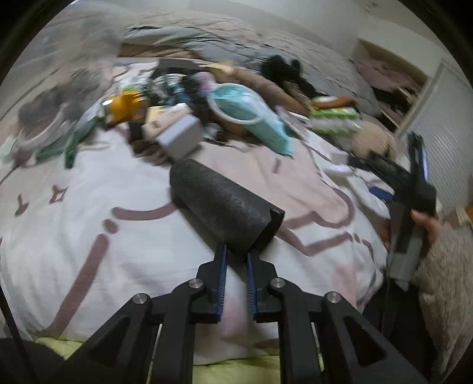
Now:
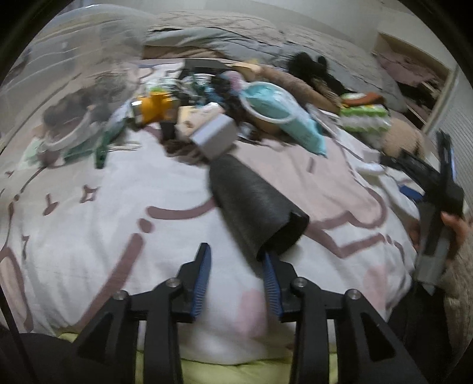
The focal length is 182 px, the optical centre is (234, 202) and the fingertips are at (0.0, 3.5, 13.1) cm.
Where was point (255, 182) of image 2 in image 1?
[226, 183]
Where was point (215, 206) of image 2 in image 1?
[179, 207]
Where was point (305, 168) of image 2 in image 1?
[270, 169]
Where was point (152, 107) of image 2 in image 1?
[122, 106]
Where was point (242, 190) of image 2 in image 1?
[215, 192]
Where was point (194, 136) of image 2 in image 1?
[160, 136]
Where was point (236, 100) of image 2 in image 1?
[203, 101]
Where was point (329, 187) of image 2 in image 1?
[295, 187]
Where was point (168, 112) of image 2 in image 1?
[137, 112]
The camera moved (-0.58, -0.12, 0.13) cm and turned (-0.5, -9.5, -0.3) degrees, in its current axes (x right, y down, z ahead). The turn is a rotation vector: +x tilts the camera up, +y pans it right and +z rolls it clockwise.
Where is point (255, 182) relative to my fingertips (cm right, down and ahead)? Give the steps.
In image 1: (226, 183)
Lens distortion: small
With the camera's turn undone = (226, 183) rotated by (0.5, 9.5, 0.3) degrees = (256, 181)
Disparity in x = 256 - 255 = 1 px, too small to triangulate
Estimated depth: about 13.7 cm
Right of the camera = (x - centre x) * depth / focal length = (255 - 234) * 13.7 / 182 = 1.6 cm
Down from the camera = (y - centre y) * depth / focal length = (182 - 202) * 13.7 / 182 = -1.5 cm
Offset = (right, down, depth) - fingertips = (1.6, -1.5, 13.7) - (0.0, 3.5, 13.1) = (1.6, -5.0, 0.6) cm
If I closed now, would that point be between the fingertips? no
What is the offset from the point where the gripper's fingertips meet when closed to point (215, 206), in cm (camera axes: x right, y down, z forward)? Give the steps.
In image 1: (179, 207)
Lens distortion: small
With the camera's turn undone = (179, 207) rotated by (0.5, 9.5, 0.3) degrees = (211, 205)
Disparity in x = 211 - 215 = -4 px, too small to triangulate
Estimated depth: about 15.9 cm
Right of the camera = (x - centre x) * depth / focal length = (215 - 234) * 15.9 / 182 = -1.7 cm
Down from the camera = (y - centre y) * depth / focal length = (206 - 202) * 15.9 / 182 = 0.3 cm
Offset = (right, down, depth) - fingertips = (-1.7, 0.3, 15.9) - (0.0, 3.5, 13.1) = (-1.7, -3.2, 2.8) cm
If I closed now, would that point be between the fingertips? no
